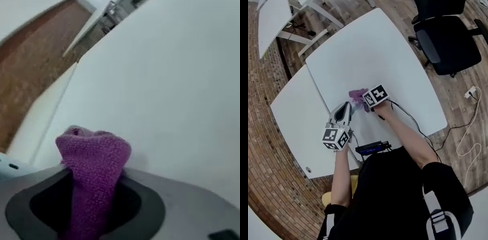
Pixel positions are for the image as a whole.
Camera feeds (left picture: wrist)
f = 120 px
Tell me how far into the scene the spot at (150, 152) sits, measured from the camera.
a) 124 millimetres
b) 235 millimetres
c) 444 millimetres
a)

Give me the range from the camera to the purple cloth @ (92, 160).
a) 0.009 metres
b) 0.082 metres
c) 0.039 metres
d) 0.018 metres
b)

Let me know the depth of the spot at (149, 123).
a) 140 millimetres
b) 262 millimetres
a)

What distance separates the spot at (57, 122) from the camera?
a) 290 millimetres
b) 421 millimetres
a)

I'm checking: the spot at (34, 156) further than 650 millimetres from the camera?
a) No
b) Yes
a)

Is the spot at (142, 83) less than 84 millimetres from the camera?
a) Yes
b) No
b)

